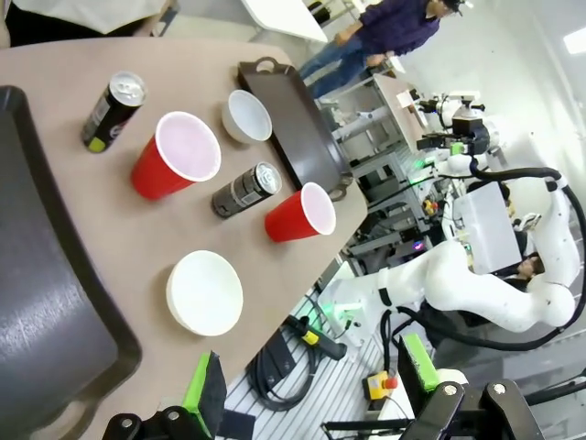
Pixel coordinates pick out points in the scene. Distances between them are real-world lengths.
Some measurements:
dist pixel (551,365) to pixel (19,333)?
Approximately 382.0 cm
Work out how far pixel (551,365) is from the camera's viewpoint.
Approximately 238.6 cm
Between pixel (255,368) and pixel (118,314), which is at greater depth?
Pixel (255,368)
Range to pixel (19,333)?
Approximately 24.9 cm
How far is pixel (385,87) from me, looking through this camera?
Approximately 197.5 cm
Does pixel (173,290) sit beyond the 80 cm mark from the camera? Answer yes or no.
No
